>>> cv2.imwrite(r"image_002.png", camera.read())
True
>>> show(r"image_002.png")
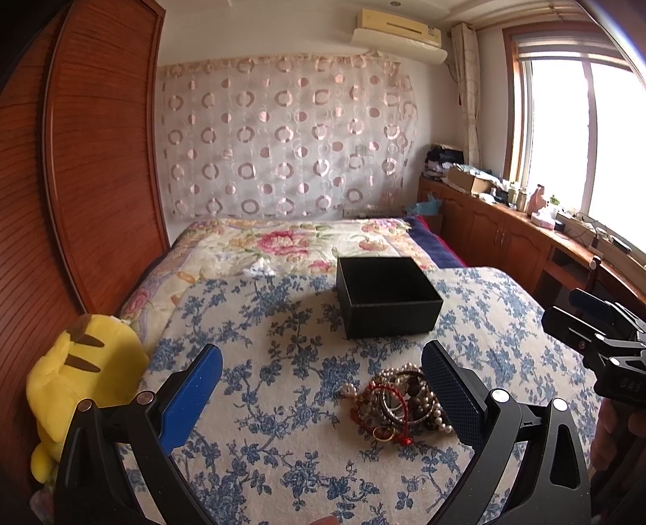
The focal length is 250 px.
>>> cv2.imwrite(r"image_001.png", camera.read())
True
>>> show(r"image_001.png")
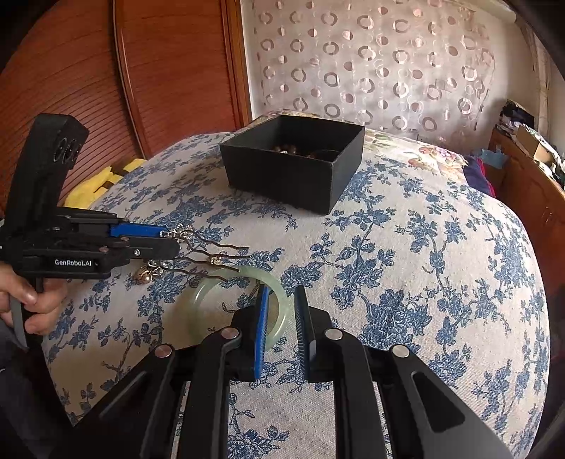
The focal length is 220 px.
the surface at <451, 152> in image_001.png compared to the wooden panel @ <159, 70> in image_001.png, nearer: The wooden panel @ <159, 70> in image_001.png
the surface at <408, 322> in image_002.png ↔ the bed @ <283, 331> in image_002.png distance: 17 cm
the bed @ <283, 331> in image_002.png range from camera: 33 cm
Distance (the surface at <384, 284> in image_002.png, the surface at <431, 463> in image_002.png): 29 cm
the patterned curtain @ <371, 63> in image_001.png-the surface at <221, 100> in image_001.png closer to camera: The surface at <221, 100> in image_001.png
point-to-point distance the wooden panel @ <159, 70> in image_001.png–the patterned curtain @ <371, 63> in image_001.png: 165 cm
